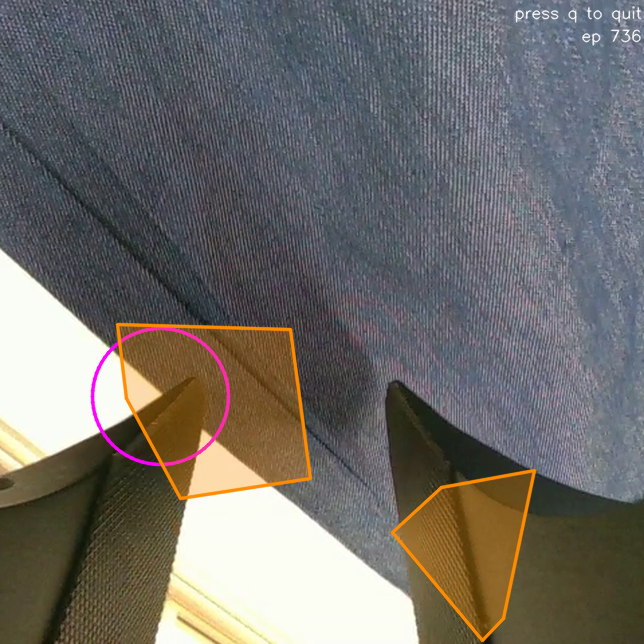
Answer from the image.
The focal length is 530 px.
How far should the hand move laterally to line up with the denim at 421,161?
Approximately 0.033 m right.
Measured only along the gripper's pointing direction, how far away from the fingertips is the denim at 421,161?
Close to 0.034 m.
